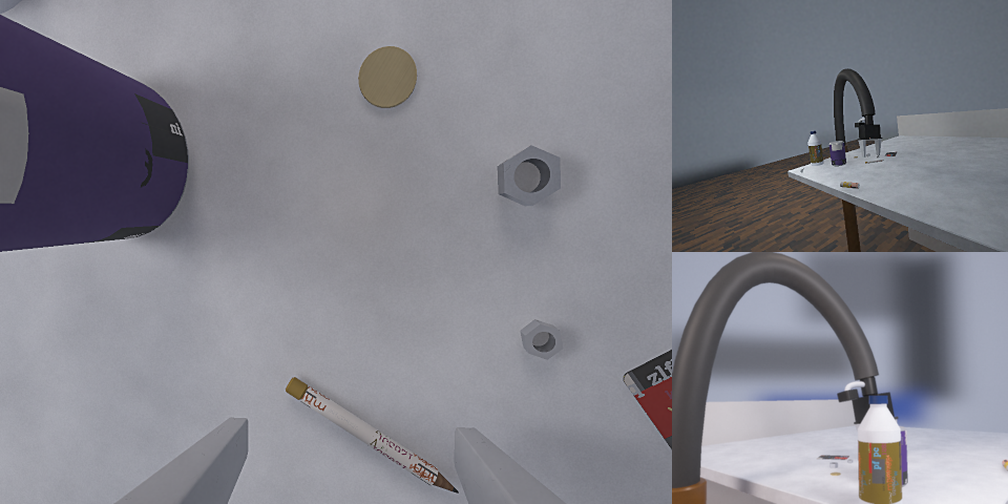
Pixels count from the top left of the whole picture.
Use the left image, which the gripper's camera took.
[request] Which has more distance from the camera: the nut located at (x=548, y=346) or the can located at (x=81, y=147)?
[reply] The nut
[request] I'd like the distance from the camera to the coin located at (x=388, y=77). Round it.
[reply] About 15 centimeters
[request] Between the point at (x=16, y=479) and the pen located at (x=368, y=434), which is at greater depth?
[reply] The point at (x=16, y=479)
